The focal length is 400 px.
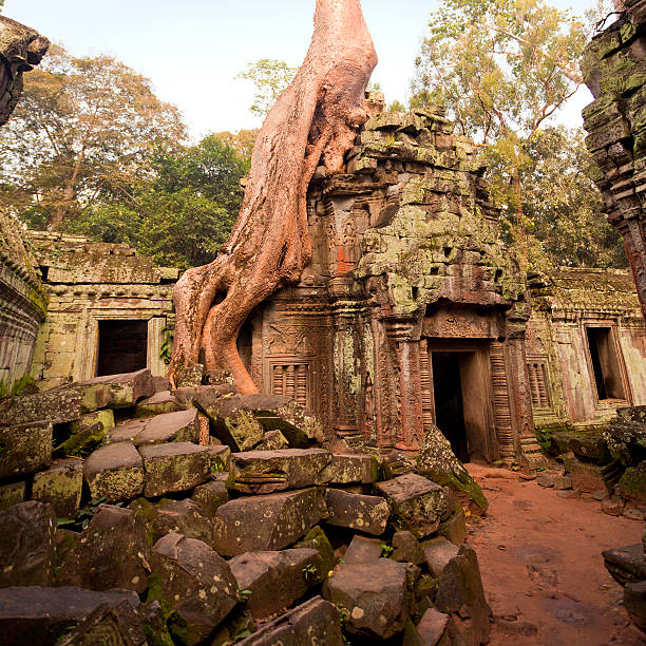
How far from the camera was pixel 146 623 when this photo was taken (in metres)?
1.61

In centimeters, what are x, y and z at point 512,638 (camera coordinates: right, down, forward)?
(139, 231, 294)

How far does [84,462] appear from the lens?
8.45ft

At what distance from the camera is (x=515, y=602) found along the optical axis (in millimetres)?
3387

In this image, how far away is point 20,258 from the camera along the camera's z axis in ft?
17.6

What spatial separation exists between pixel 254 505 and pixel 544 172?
17422 millimetres

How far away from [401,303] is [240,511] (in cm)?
475

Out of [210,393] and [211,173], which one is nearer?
[210,393]

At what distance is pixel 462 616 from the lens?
2.85m

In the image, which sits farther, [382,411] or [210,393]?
[382,411]

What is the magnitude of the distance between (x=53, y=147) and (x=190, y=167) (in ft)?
26.7

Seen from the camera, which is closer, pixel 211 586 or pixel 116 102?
pixel 211 586

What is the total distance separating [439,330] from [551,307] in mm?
4360

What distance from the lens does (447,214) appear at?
24.5 feet

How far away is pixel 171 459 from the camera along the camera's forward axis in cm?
262

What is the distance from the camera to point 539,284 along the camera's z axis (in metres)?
9.90

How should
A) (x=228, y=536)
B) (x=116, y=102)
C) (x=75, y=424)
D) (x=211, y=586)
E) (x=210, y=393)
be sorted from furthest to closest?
(x=116, y=102)
(x=210, y=393)
(x=75, y=424)
(x=228, y=536)
(x=211, y=586)

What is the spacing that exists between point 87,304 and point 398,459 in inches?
247

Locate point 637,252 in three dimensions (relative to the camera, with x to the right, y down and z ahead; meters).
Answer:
(3.35, -0.75, 4.29)

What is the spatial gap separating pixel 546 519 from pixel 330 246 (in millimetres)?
5755

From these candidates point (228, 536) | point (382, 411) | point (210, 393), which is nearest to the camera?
point (228, 536)

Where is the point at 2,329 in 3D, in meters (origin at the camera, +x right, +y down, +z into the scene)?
(-3.95, 0.08, 4.95)

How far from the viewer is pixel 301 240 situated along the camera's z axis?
8031 mm
